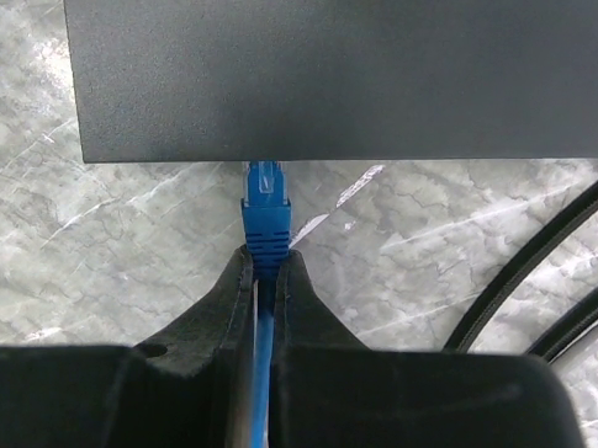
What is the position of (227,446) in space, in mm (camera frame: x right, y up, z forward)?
(-9, -29, 64)

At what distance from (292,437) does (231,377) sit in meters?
0.035

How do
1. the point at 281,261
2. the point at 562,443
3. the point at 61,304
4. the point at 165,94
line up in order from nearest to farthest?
the point at 562,443
the point at 165,94
the point at 281,261
the point at 61,304

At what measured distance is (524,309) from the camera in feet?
0.569

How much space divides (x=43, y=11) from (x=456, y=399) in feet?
0.440

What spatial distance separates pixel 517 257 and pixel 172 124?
0.395 feet

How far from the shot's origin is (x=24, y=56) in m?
0.124

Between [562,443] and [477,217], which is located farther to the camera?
[477,217]

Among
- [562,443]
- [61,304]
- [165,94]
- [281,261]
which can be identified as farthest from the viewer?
[61,304]

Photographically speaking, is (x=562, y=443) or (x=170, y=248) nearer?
(x=562, y=443)

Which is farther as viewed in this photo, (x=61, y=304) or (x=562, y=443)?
(x=61, y=304)

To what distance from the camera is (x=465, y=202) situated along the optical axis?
6.10 inches

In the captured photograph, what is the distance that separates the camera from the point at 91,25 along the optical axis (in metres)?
0.098

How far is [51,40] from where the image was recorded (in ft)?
0.404

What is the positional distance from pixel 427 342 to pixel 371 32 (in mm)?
112

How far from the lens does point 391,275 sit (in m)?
0.162

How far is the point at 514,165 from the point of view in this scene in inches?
5.99

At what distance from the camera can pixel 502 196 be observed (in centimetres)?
15.6

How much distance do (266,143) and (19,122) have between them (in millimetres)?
72

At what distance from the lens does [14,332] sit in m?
0.154

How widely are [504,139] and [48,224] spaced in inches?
5.05

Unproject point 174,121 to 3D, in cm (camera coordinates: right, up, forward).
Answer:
(-2.8, 2.3, 10.8)

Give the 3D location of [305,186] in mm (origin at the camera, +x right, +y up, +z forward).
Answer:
(2, 11, 147)
